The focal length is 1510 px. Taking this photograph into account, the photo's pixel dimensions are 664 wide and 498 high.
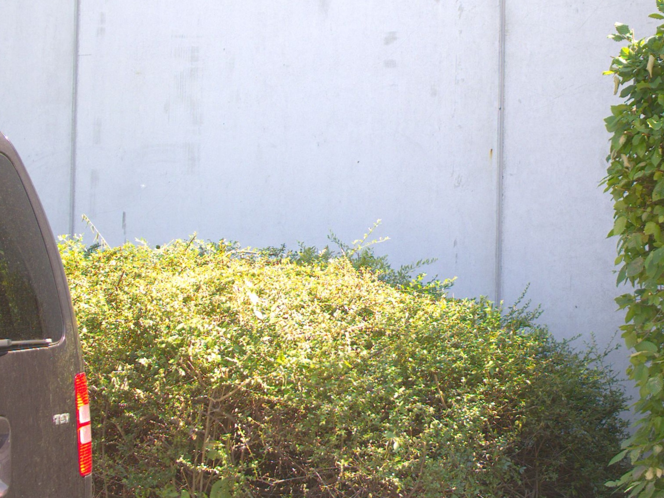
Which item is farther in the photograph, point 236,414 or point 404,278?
point 404,278

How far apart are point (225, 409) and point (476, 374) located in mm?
870

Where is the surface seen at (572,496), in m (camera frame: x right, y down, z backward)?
(0.97, 0.99, -6.12)

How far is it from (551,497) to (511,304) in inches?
70.2

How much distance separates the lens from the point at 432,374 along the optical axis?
208 inches

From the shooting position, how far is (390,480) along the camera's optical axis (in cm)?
489

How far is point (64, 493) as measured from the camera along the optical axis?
4.37m

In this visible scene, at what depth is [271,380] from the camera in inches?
199

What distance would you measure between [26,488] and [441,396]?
5.49 feet

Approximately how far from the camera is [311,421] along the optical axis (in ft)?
16.4

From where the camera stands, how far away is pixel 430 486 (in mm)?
4880

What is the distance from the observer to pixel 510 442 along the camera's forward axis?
18.4 ft

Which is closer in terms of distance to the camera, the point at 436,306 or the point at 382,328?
the point at 382,328

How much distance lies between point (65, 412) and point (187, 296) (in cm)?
188

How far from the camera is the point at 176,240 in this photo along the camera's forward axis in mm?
8555

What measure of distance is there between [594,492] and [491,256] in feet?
5.82

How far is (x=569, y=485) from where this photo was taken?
19.0ft

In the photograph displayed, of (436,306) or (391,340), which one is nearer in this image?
(391,340)

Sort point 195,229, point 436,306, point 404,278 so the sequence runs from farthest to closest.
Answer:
1. point 195,229
2. point 404,278
3. point 436,306

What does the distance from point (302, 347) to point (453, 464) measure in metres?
0.68

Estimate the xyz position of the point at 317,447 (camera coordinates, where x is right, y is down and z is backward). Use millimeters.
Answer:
(-46, 638, -4908)

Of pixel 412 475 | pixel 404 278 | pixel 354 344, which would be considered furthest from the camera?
pixel 404 278

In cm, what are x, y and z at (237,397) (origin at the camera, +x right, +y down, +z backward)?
(-31, 49, -502)
